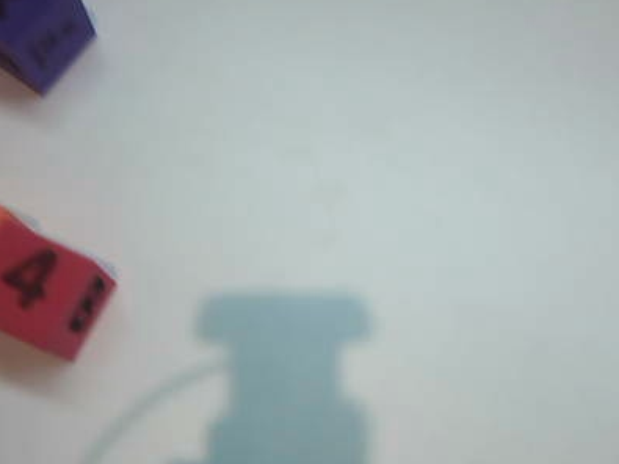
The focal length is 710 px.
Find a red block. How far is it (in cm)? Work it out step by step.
Position in the image: (38, 290)
Opposite edges: (14, 334), (60, 245)
Apparent size = sqrt((60 - 14)^2 + (334 - 245)^2) = 100 px
Actual size: about 4.9 cm
Distance from the camera = focal length * actual size / apparent size = 710 * 4.9 / 100 = 34.8 cm
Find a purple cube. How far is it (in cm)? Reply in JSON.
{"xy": [24, 16], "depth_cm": 37.3}
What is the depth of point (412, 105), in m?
0.427
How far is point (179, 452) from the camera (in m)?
0.389
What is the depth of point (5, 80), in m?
0.420
